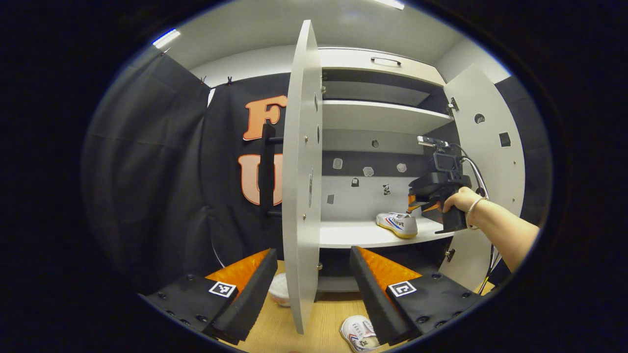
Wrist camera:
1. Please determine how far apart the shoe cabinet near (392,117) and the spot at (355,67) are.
10.3in
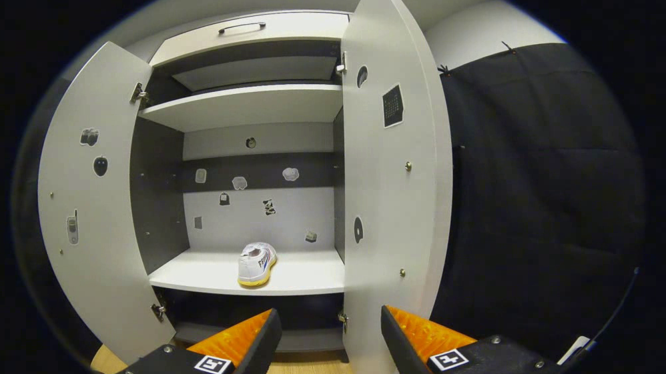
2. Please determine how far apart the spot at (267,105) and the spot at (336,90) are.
7.1in
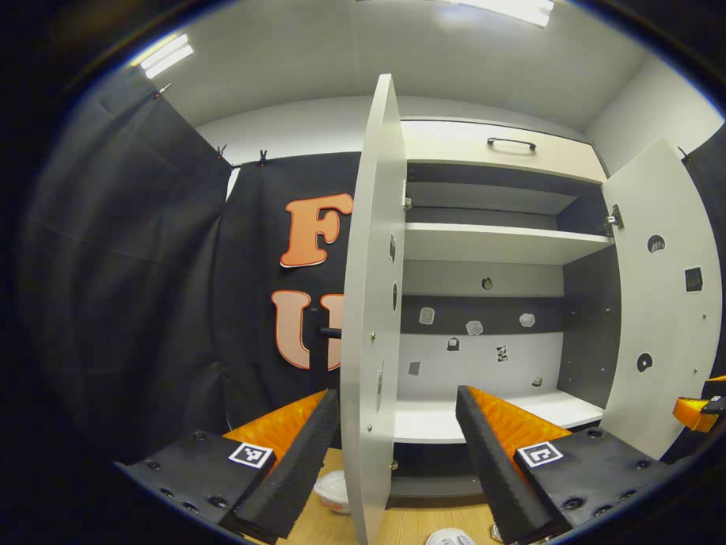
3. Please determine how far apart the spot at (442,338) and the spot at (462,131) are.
25.2in
